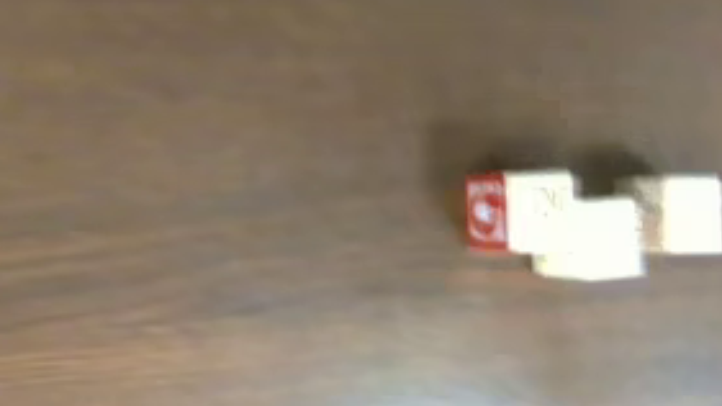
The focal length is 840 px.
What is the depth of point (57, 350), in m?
0.296
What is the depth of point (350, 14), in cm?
33.2
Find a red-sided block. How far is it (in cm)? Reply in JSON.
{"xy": [486, 186], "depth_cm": 32.8}
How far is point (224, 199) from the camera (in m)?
0.315
